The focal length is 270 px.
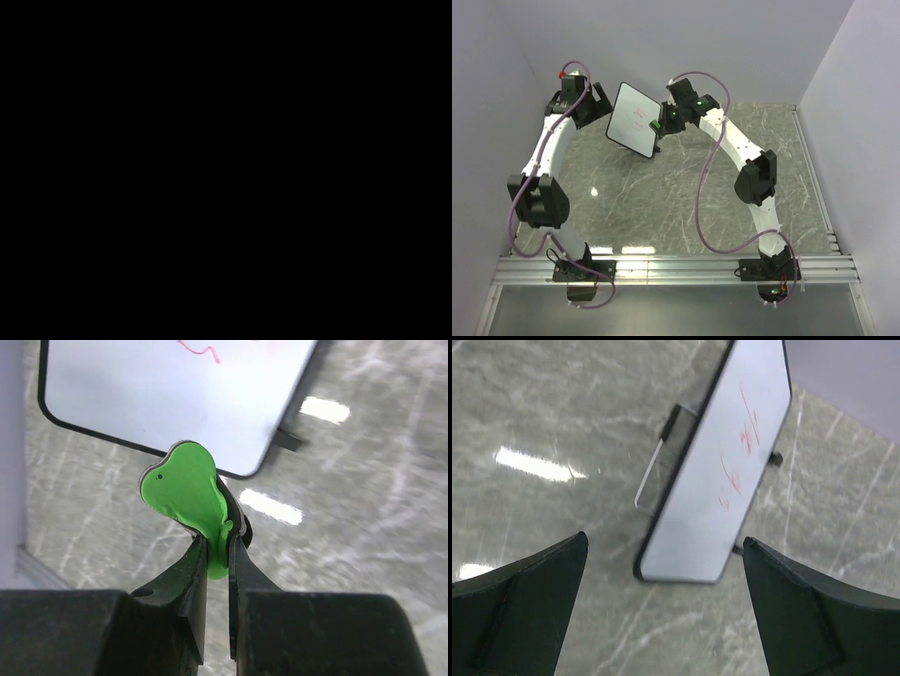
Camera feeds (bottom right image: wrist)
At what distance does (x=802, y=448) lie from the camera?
452mm

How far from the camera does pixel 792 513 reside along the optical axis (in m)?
0.456

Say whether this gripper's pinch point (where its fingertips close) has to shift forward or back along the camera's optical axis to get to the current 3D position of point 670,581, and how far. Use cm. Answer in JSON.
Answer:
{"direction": "forward", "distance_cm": 11.9}

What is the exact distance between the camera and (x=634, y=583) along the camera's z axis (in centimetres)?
37.2

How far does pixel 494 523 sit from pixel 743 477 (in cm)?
29.8

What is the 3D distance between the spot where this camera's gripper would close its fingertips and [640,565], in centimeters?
7.5

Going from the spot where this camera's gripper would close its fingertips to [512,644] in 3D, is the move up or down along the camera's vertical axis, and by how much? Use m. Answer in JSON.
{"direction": "down", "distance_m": 0.024}

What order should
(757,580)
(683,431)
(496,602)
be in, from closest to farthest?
1. (496,602)
2. (757,580)
3. (683,431)

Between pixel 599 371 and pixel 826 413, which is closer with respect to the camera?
pixel 599 371

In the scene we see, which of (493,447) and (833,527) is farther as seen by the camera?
(833,527)

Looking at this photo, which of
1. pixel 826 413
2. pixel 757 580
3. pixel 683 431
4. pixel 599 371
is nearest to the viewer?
pixel 757 580

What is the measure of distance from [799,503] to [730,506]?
191mm

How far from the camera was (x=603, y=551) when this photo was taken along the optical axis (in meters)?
0.354

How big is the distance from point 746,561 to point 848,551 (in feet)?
1.538

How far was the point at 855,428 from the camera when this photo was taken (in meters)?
0.490

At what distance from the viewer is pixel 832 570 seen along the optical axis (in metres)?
0.499

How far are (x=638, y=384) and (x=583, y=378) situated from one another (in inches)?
2.65

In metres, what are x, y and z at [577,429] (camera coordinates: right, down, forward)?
(-0.118, -0.098, 0.332)

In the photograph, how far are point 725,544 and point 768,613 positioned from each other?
25.8 centimetres

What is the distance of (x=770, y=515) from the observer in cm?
44.1

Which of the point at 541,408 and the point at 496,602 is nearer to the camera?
the point at 496,602

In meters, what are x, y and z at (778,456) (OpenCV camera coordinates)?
(0.153, -0.078, 0.400)

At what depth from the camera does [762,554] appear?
0.381ft

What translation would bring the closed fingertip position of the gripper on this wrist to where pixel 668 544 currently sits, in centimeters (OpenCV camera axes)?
(0.0, 1.3, 9.1)

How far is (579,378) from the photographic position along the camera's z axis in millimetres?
327

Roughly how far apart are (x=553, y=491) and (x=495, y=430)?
0.090m

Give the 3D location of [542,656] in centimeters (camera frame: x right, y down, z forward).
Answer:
(-5.0, 5.5, 10.2)
